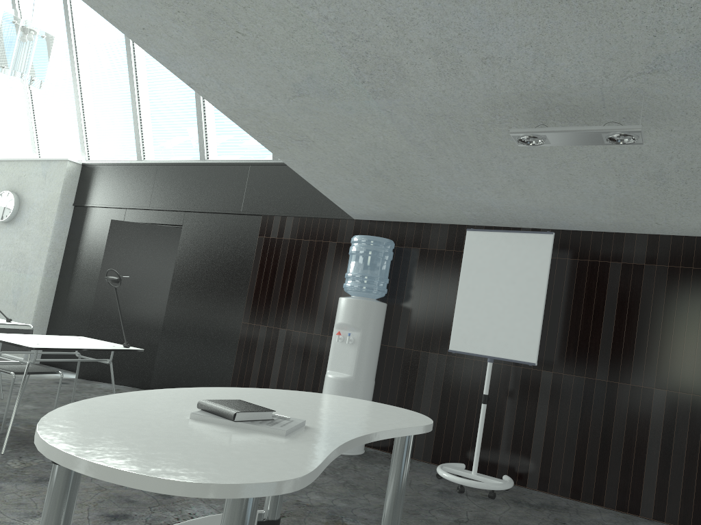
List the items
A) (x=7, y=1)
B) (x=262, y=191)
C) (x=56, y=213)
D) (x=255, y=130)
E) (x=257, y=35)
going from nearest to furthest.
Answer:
1. (x=257, y=35)
2. (x=255, y=130)
3. (x=262, y=191)
4. (x=56, y=213)
5. (x=7, y=1)

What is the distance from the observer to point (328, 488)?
12.8 ft

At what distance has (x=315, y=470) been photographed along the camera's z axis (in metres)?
1.44

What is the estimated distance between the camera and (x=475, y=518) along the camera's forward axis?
146 inches

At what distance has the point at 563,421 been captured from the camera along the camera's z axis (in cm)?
453

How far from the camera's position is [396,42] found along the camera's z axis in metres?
2.83

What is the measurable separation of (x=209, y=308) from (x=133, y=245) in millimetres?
1295

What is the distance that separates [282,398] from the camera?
8.00 ft

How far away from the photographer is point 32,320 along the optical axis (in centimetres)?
728

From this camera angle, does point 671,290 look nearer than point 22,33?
No

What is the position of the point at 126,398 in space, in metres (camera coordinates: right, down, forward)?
(-0.73, 0.44, 1.98)

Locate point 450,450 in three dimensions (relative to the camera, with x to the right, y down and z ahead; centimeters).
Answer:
(80, 152, 490)

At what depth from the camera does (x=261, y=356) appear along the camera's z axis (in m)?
5.88

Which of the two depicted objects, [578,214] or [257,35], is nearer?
[257,35]

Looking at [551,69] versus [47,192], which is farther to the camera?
[47,192]

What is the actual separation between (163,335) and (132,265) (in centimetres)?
89

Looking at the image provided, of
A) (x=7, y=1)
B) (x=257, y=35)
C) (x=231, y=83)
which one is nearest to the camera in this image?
(x=257, y=35)

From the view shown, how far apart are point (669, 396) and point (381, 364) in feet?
7.26

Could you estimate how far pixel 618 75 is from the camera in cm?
271

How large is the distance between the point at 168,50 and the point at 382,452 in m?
3.53

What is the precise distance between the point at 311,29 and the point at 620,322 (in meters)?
3.08

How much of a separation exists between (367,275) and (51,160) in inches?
195

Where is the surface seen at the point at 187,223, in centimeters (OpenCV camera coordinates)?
(-178, -43, 665)
